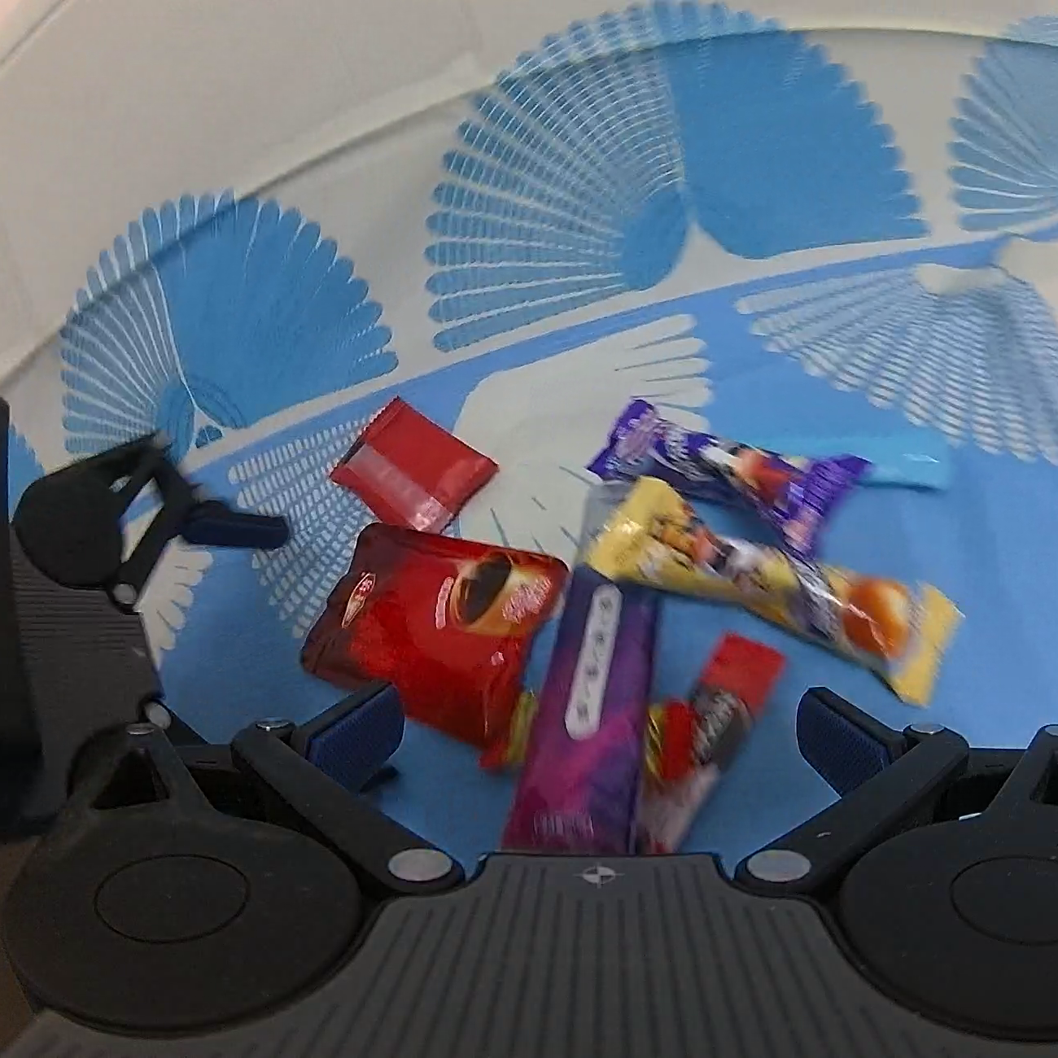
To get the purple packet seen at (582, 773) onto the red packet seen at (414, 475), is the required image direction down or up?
Up.
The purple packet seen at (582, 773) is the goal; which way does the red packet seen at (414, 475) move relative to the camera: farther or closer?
Closer.
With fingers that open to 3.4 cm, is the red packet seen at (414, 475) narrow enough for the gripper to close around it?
Nope.
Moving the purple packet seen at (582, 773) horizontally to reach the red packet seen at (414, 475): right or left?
Left.
